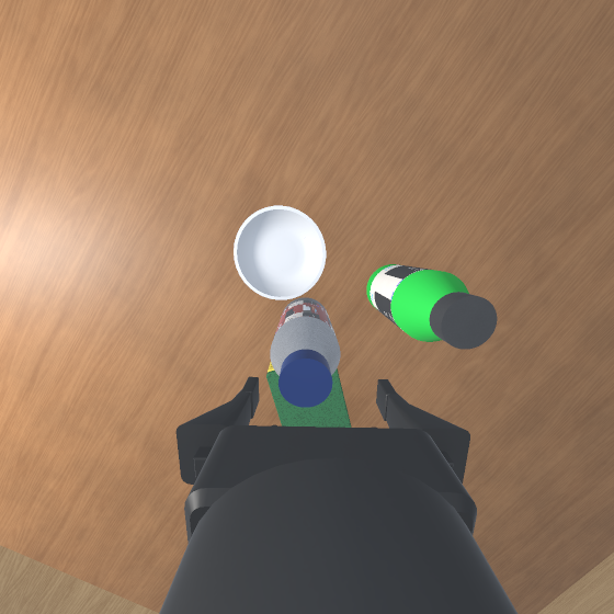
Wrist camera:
Checking: how far is the bottle located at [305, 344] from my camera right now? Tell me briefly.
That's 15.2 cm.
Checking: how far is the spot at [203, 251] from my camera right now? Tell me briefly.
That's 24.4 cm.
Checking: how far is the bowl located at [280, 252] from my camera right now? Tell me briefly.
That's 24.1 cm.
Checking: how far is the spot at [66, 207] from my camera right now? Tell me briefly.
That's 23.4 cm.
Checking: how far is the spot at [157, 605] from my camera right now? Tell me briefly.
That's 35.1 cm.
Checking: how far is the spot at [568, 491] from my camera right now? Tell me briefly.
That's 31.4 cm.
Quick one: depth of the spot at [246, 215]? Tell me briefly.
23.7 cm from the camera.
I need the actual distance from the bowl located at [280, 252] to the bottle located at [305, 344], not the on-screen one. Tell me briefly.
I get 12.0 cm.
